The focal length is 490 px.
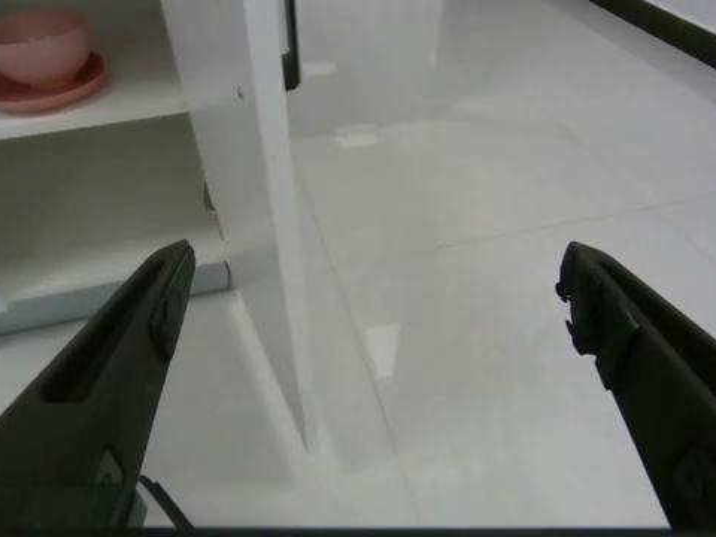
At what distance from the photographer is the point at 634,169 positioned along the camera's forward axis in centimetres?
118.5

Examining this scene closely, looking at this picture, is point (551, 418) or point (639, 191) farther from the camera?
point (639, 191)

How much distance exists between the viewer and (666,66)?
5.070 feet

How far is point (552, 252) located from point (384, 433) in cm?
51.8

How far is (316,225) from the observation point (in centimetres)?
103.7

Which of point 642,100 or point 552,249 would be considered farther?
point 642,100

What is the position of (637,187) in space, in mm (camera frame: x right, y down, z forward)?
(656, -191, 1139)

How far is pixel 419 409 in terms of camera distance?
0.77 metres

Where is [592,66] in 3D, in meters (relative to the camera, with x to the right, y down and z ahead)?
(0.743, -0.641, 1.534)

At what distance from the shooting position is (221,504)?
67.1 cm

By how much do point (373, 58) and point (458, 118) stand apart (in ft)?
0.91

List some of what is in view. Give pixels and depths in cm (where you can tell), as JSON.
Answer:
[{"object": "open door", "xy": [269, 224]}, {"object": "bowl", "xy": [30, 45], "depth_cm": 60.4}]

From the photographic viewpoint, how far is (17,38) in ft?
2.18

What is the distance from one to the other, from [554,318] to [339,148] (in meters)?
0.66

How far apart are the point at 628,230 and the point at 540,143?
0.33 meters

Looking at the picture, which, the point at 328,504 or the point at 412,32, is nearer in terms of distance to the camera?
the point at 328,504

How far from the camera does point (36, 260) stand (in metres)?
0.79

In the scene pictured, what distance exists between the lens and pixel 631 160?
120.6cm
